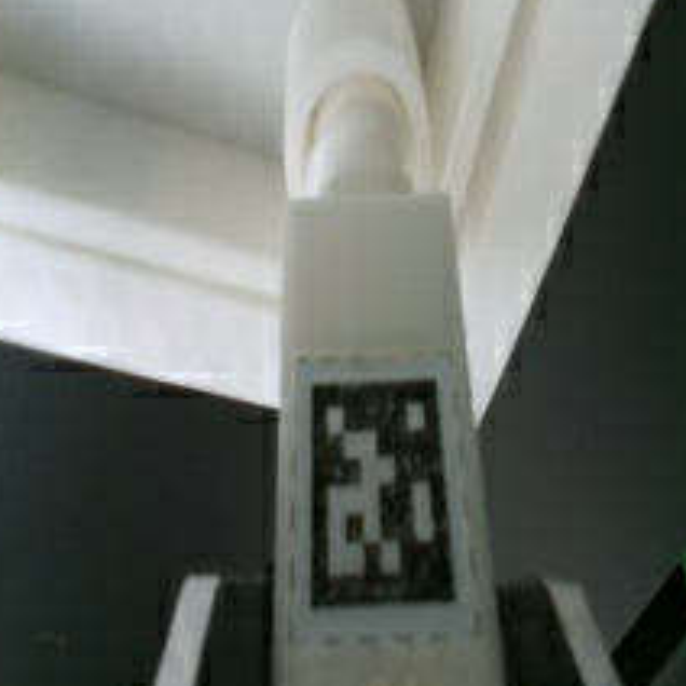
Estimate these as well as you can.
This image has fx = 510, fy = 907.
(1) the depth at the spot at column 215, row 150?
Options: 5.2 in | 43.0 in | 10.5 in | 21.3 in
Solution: 5.2 in
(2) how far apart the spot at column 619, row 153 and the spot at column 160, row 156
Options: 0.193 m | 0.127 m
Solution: 0.127 m
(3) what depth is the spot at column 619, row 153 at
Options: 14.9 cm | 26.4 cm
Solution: 14.9 cm
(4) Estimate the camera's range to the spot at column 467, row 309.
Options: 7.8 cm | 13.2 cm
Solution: 13.2 cm
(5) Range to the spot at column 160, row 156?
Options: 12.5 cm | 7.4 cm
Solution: 12.5 cm
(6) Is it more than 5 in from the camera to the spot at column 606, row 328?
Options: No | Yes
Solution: Yes
